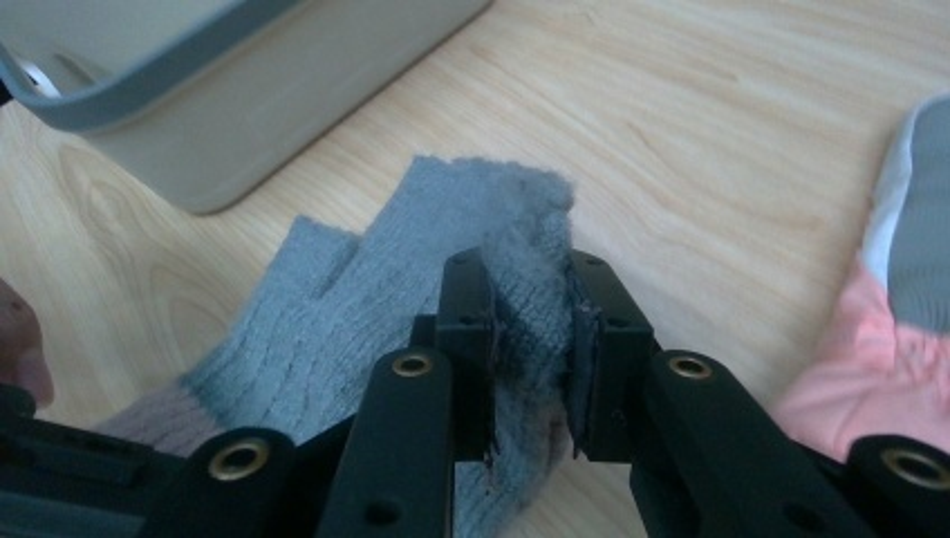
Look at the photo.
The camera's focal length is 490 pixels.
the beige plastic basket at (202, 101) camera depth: 0.220 meters.
